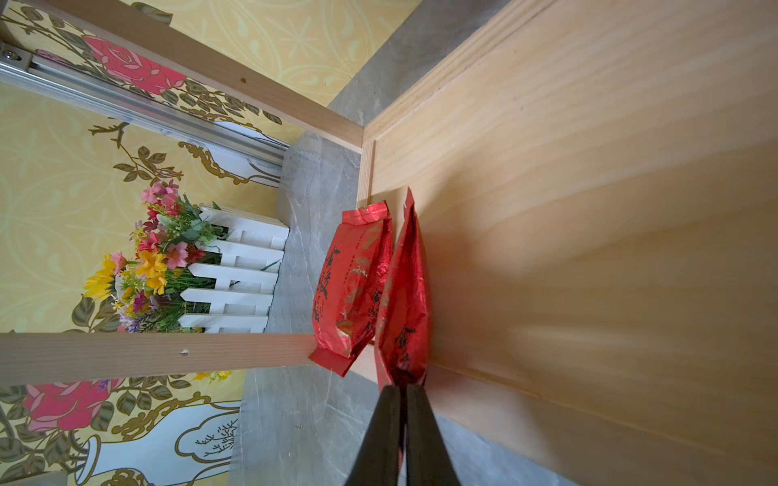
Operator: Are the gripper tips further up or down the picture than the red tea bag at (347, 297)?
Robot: In the picture, the gripper tips appear further down.
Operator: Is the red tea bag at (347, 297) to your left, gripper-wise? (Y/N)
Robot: Y
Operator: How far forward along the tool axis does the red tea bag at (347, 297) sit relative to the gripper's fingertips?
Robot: In the pointing direction, the distance still to close between the jaws and the red tea bag at (347, 297) is 66 millimetres.
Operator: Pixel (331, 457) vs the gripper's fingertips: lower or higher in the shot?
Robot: Pixel (331, 457) is lower in the shot.
